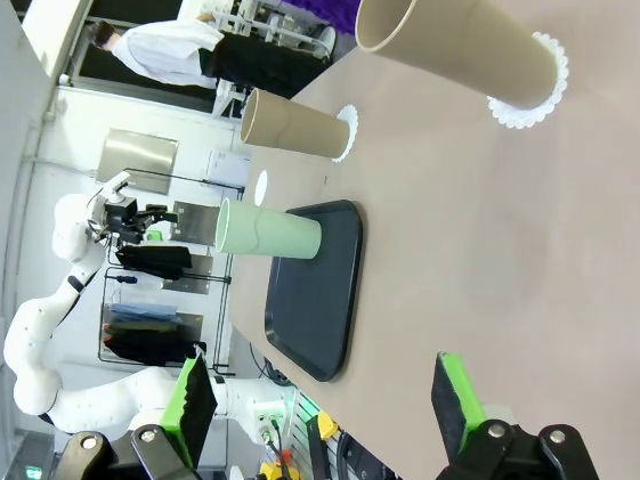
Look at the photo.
**Depth reading at the table seen at 540,263?**
Depth: 29cm.

**Between point 156,399 and point 111,165, what's closest to the camera?**
Point 156,399 sits closer.

**Where along the depth axis is point 170,105, counting from the camera?**
Somewhere near 430cm.

**Is distance camera to point 220,262 smaller than 900cm?**
Yes.

**distance from camera to point 282,81?**
About 250cm from the camera.

